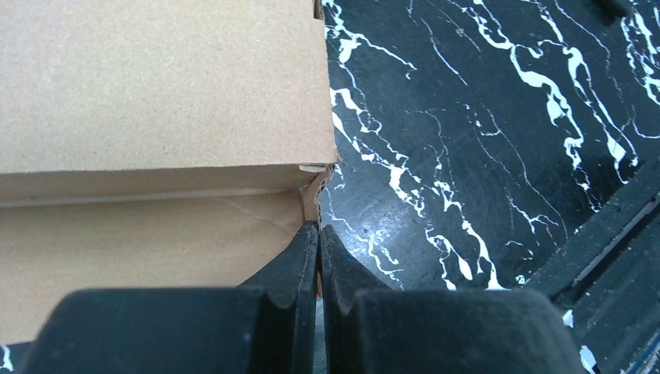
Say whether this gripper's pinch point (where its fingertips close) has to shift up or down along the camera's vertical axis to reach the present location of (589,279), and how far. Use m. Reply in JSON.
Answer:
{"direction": "down", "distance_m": 0.046}

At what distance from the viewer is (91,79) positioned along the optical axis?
0.111 metres

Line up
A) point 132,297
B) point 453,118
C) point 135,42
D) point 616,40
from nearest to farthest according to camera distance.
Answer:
point 132,297
point 135,42
point 453,118
point 616,40

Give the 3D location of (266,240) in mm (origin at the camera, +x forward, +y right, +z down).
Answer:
(173, -29, 26)

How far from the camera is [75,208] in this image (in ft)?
0.515

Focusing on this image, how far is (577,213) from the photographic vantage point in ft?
0.781

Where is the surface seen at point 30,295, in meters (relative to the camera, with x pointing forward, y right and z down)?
(0.148, -0.131, 0.047)

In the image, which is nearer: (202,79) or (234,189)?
(202,79)

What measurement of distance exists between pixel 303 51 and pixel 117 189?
0.325 feet

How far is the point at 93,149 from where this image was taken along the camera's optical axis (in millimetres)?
109

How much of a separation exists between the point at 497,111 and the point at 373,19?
0.106 m

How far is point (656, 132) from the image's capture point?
26.9cm

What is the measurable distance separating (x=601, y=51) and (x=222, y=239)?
0.320 m

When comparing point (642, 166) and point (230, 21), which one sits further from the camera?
point (642, 166)

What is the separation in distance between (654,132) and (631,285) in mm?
126

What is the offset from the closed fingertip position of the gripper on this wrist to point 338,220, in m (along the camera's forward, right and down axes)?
(0.044, 0.011, 0.000)

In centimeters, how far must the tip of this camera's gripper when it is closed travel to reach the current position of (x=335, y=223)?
4.4

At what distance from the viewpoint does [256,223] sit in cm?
17.4

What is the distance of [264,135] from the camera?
0.125 m

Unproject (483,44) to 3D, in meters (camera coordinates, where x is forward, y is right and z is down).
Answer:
(0.237, 0.113, -0.103)

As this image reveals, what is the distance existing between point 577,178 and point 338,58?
0.194m

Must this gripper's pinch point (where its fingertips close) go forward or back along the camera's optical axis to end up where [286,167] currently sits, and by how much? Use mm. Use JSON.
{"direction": "back", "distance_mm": 18}

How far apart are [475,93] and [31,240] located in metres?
0.265

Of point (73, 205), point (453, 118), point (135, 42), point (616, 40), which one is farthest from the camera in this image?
point (616, 40)

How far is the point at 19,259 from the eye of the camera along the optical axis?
148 millimetres

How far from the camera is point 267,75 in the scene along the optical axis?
128 mm

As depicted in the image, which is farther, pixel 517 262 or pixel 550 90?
pixel 550 90
